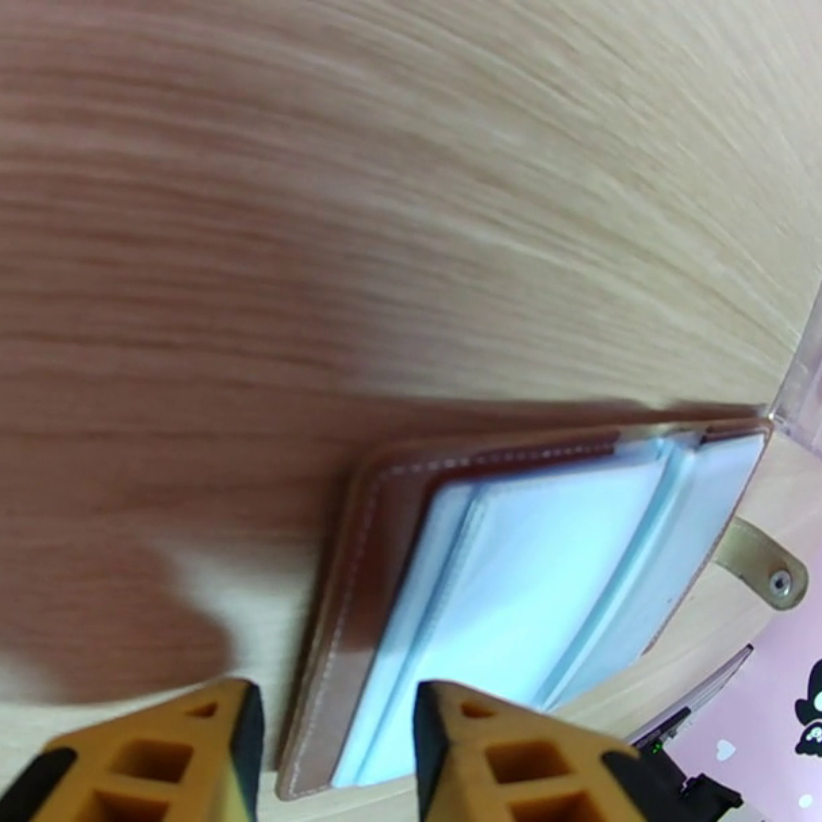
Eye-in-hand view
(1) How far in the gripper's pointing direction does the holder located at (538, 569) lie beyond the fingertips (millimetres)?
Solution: 21 mm
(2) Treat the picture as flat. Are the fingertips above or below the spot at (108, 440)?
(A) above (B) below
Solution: (B)
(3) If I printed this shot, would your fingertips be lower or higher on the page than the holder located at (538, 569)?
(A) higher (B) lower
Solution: (B)
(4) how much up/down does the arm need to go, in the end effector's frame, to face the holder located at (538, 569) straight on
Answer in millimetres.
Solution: Up 11 mm
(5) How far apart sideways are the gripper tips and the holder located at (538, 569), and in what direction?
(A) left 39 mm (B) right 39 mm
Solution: (B)
